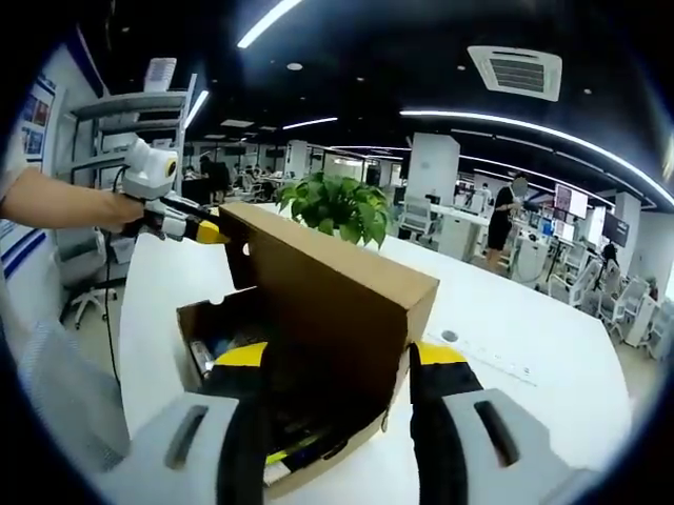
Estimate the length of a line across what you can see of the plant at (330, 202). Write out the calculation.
True size ~ 34.3 cm
Endpoints: (284, 187), (387, 222)
Size in pixels = sqrt((387 - 284)**2 + (222 - 187)**2) = 109 px
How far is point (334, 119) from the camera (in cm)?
481.1
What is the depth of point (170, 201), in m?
0.258
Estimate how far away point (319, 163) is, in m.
5.616
